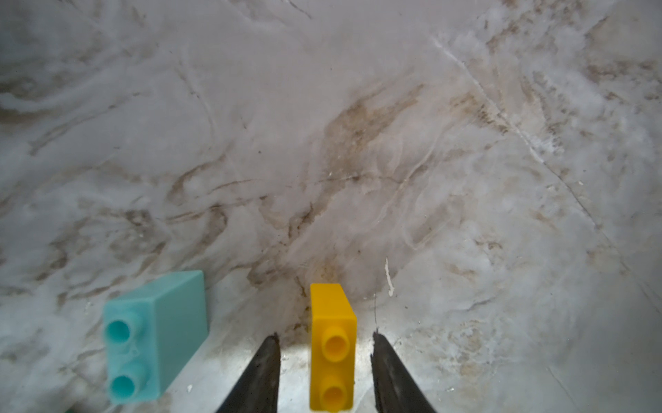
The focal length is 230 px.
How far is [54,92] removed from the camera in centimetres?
10.5

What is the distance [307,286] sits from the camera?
11.6 cm

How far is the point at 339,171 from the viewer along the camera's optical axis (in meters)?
0.119

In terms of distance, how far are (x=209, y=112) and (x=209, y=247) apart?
0.198 feet

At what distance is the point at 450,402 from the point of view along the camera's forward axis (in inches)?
4.86

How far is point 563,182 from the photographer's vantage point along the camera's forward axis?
133mm

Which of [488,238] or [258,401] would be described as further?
[488,238]

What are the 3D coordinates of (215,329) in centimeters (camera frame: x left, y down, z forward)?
(5.6, 5.6, 11.0)

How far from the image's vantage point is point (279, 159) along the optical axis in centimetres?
11.5

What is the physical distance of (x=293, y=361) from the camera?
0.375ft

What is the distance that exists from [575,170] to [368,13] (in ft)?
0.457

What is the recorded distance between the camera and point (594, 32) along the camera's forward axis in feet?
0.447

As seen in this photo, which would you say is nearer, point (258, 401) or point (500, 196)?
point (258, 401)

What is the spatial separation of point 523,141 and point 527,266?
6.5 centimetres

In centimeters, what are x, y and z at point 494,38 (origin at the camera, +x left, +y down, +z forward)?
(-8.7, -8.4, 12.9)

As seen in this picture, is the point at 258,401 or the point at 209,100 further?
the point at 209,100

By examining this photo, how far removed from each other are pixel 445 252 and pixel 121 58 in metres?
0.181

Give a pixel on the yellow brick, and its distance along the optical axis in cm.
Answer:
(331, 323), 7.8 cm
